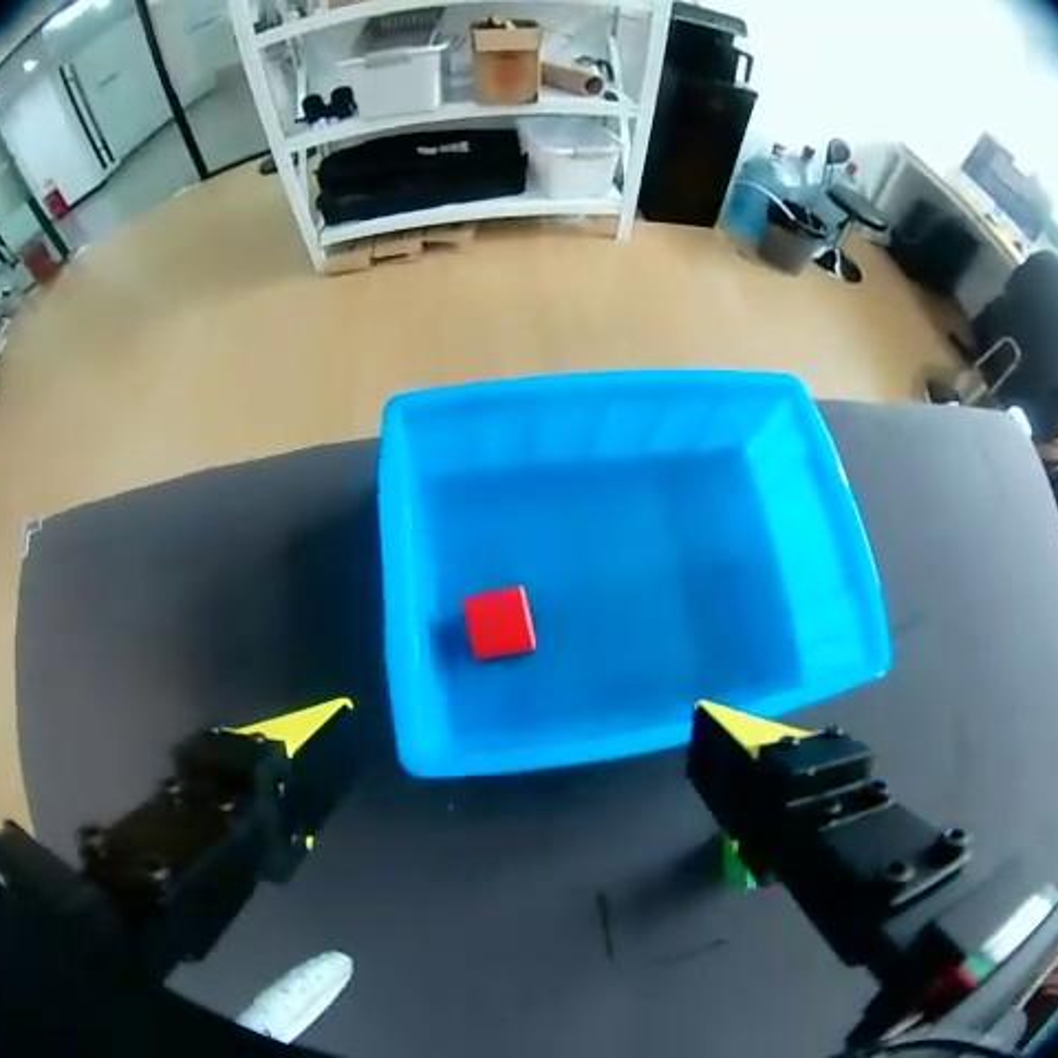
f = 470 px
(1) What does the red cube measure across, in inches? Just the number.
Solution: 1.2
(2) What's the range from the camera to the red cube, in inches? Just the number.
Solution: 8.3
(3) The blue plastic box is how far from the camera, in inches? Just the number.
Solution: 10.4
